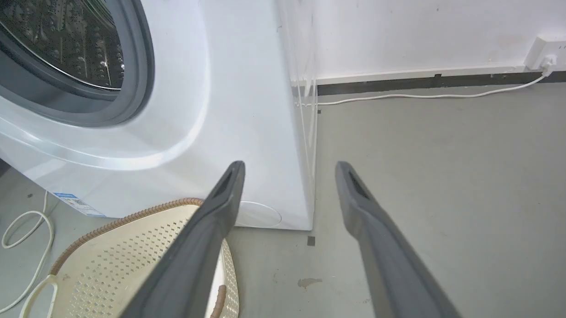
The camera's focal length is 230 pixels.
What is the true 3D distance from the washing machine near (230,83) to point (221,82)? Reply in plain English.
As the crow flies, the washing machine near (230,83) to point (221,82) is 1.0 centimetres.
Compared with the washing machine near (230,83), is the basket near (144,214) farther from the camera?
yes
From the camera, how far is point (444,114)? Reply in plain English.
Point (444,114) is at a depth of 65.9 centimetres.
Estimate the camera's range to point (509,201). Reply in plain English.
Relative to the camera, point (509,201) sits at a depth of 46.2 centimetres.
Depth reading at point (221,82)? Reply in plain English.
Point (221,82) is at a depth of 22.5 centimetres.
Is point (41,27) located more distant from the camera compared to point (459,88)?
no
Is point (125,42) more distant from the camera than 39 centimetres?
no
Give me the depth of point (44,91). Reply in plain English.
In camera coordinates, point (44,91) has a depth of 33.9 centimetres.
